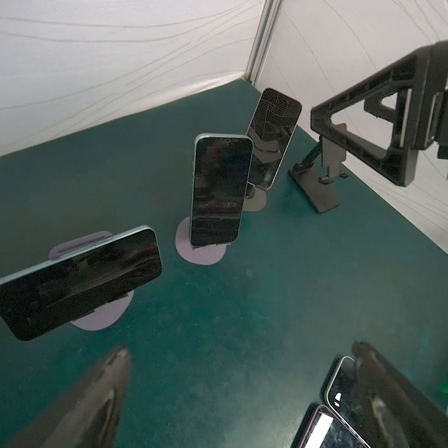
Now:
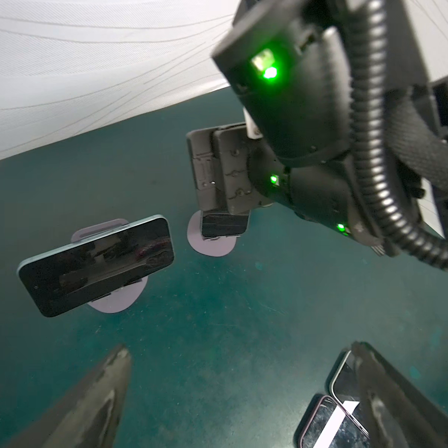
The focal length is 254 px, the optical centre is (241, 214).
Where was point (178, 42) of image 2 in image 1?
[162, 42]
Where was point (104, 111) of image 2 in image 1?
[84, 113]
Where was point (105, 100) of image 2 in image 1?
[85, 102]
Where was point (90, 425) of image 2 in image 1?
on the gripper
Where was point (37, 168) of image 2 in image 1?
[11, 175]
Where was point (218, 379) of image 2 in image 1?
[211, 395]
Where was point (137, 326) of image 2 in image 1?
[124, 343]
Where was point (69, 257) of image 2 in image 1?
[46, 275]
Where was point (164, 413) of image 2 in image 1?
[155, 435]
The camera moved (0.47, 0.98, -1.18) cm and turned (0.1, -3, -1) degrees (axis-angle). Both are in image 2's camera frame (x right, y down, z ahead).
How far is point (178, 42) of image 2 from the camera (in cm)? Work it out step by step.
Same point in image 1: (162, 42)
Lens distortion: small, but non-square pixels can throw off triangulation
Depth by eye ≈ 50.0 cm
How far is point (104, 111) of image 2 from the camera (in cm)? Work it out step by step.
Same point in image 1: (84, 113)
Lens distortion: small, but non-square pixels can throw off triangulation
Depth by eye ≈ 48.8 cm
